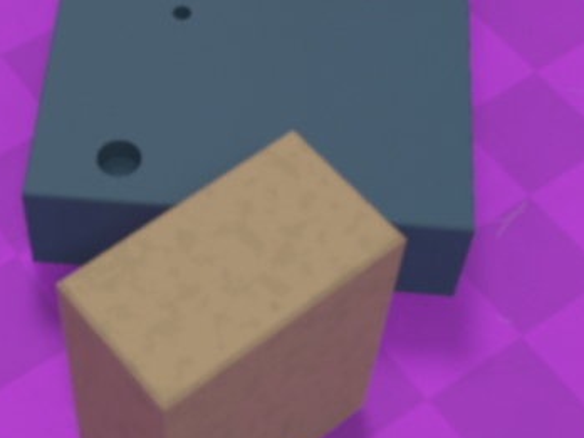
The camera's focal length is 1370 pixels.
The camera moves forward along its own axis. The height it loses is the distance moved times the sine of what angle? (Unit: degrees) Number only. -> 57
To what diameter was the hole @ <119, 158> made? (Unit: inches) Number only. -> 0.4
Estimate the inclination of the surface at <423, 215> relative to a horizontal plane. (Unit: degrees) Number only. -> 1
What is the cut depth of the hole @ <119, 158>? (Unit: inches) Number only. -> 0.2
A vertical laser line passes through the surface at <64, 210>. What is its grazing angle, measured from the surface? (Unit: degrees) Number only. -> 0
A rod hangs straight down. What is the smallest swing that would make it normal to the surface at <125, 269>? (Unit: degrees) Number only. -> 0
